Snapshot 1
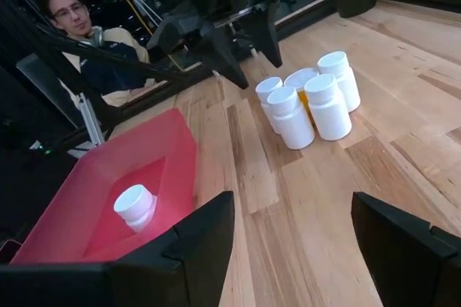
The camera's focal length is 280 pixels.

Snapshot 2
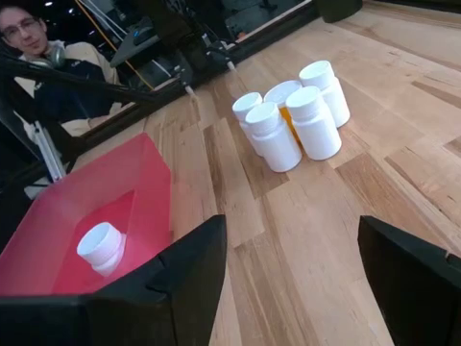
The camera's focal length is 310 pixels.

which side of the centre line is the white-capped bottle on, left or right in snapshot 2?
right
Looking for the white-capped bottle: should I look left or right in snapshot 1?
right
